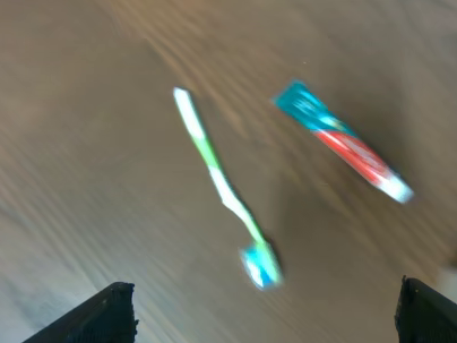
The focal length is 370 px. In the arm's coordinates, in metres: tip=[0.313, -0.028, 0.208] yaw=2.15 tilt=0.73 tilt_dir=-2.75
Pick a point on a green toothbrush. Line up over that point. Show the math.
Green toothbrush: pixel (257, 255)
Spot straight below the gripper: (211, 276)
Error right in the picture: about 0.038 m
Error up in the picture: about 0.018 m
Picture right, in the arm's axes = (cos(yaw), sin(yaw)) = (cos(2.15), sin(2.15)) = (-0.547, 0.837)
Picture up, in the arm's axes = (-sin(yaw), cos(yaw)) = (-0.837, -0.547)
Move = error right * picture right + error up * picture up = 0.038 * (-0.547, 0.837) + 0.018 * (-0.837, -0.547) = (-0.036, 0.022) m
Goal = tip + move = (0.313, -0.028) + (-0.036, 0.022) = (0.277, -0.006) m
Length of the move = sqrt((-0.036)^2 + 0.022^2) = 0.042 m
Lined up before the move (within 0.02 m)? 0.042 >= 0.02, so no
